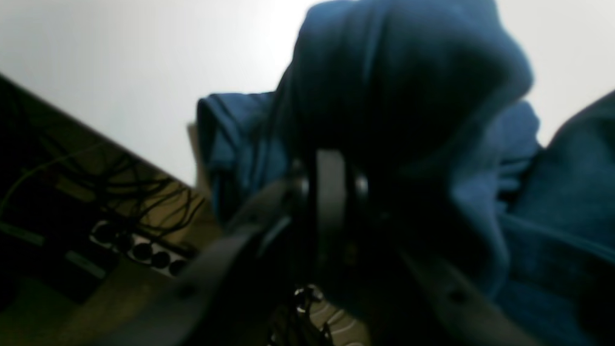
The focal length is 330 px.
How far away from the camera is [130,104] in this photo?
0.451ft

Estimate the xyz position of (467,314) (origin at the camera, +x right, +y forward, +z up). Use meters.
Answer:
(0.029, 0.058, -0.026)

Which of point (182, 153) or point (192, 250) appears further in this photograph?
point (192, 250)

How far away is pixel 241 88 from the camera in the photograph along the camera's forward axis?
151mm

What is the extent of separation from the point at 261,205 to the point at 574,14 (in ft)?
0.833

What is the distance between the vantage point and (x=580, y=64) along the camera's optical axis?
214 mm

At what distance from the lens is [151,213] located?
76.6 centimetres

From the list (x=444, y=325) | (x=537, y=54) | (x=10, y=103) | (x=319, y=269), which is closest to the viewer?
(x=444, y=325)

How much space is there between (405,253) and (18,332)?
0.933 m

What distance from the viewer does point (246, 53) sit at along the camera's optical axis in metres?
0.153

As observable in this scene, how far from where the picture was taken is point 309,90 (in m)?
0.117

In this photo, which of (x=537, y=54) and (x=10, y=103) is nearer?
(x=537, y=54)

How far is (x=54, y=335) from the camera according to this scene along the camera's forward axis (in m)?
0.703

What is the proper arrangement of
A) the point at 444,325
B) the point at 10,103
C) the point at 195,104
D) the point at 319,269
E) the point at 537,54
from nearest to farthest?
the point at 444,325, the point at 319,269, the point at 195,104, the point at 537,54, the point at 10,103

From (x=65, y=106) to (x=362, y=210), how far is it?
12.0 centimetres

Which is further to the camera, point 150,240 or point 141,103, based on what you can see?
point 150,240

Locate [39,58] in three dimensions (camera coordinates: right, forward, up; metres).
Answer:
(-0.101, 0.130, 0.043)

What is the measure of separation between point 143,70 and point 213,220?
704 millimetres

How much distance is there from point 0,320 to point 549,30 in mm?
1006

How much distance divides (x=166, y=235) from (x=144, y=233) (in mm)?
54

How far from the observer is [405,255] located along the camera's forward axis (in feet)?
0.242

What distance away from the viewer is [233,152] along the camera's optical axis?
12.9cm

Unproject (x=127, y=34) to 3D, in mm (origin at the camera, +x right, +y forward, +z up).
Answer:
(-73, 140, 56)
